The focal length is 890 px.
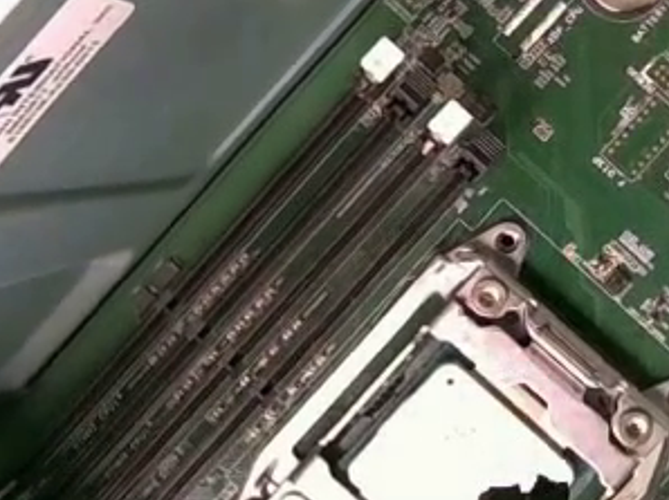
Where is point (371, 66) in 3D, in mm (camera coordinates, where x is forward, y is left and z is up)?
(196, -8, 41)

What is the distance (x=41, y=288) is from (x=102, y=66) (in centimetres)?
9.1

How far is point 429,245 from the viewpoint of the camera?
216 millimetres

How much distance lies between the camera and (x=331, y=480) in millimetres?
219

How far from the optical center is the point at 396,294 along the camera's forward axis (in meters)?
0.219

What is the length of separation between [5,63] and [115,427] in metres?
0.145

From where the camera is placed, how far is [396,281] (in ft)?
0.716

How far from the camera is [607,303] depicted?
0.691 ft

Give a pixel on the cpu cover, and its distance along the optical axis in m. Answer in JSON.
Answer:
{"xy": [571, 382], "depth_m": 0.207}

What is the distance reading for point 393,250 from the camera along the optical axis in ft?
0.700

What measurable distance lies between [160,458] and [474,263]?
0.091m

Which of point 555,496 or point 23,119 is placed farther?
point 555,496

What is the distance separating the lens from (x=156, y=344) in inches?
8.96

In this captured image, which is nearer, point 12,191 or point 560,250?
point 12,191

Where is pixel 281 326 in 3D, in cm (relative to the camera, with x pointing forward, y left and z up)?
(22.1, 1.2, -1.8)

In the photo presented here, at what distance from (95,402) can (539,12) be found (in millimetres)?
144

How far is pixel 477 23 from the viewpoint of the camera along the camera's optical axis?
0.208 metres
